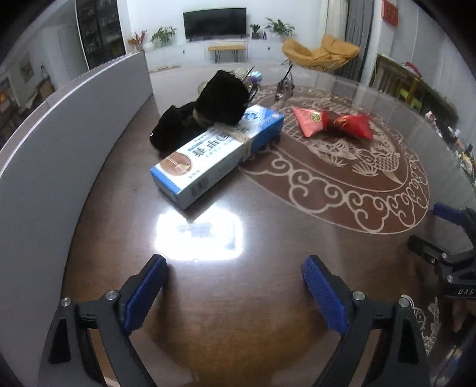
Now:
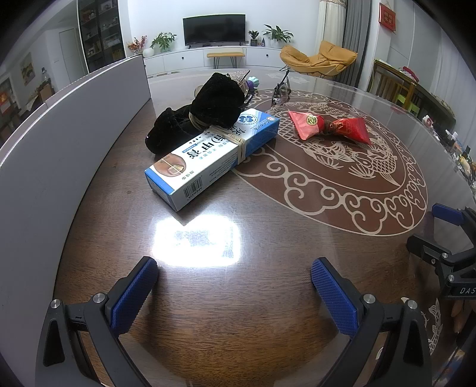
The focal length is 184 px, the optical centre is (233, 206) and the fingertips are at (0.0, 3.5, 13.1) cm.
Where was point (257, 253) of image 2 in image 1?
[262, 251]
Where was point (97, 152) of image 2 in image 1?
[101, 150]
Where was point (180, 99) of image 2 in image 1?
[182, 95]
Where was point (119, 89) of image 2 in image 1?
[122, 86]
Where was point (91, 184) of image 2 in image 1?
[96, 182]
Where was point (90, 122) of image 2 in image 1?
[94, 119]
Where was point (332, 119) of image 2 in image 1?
[336, 115]
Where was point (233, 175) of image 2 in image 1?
[239, 172]
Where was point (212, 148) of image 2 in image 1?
[218, 146]
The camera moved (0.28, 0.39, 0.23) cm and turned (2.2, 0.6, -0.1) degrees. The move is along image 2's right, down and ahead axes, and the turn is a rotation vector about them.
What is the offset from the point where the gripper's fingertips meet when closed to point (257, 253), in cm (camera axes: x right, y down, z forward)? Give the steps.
Match in image 1: (262, 251)
Lens distortion: small
With the camera's turn undone = (262, 251) rotated by (-2.2, -0.6, 0.1) degrees = (260, 259)
Parallax in y = 259 - 253 = 6 px, too small to triangulate
Depth by eye ≈ 11.1 cm
Right of the camera = (x - centre x) · depth / focal length = (257 - 233) · 11.1 / 184 = 1.4 cm
Down from the camera = (y - centre y) · depth / focal length = (253 - 206) · 11.1 / 184 = 2.8 cm
From the fingertips = (right, down, depth) - fingertips = (1.4, 2.8, 11.1) - (0.0, 3.5, 13.1) = (1.4, -0.7, -2.0) cm
Between the fingers? maybe
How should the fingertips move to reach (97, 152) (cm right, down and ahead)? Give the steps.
Match in image 1: (101, 150)
Lens distortion: too large to triangulate
Depth by eye ≈ 16.1 cm
Right of the camera ≈ -15.5 cm
Down from the camera ≈ -6.1 cm
From the fingertips = (right, down, depth) - fingertips = (-15.5, -6.1, 16.1) - (0.0, 3.5, 13.1) = (-15.5, -9.6, 3.0) cm
Between the fingers? no
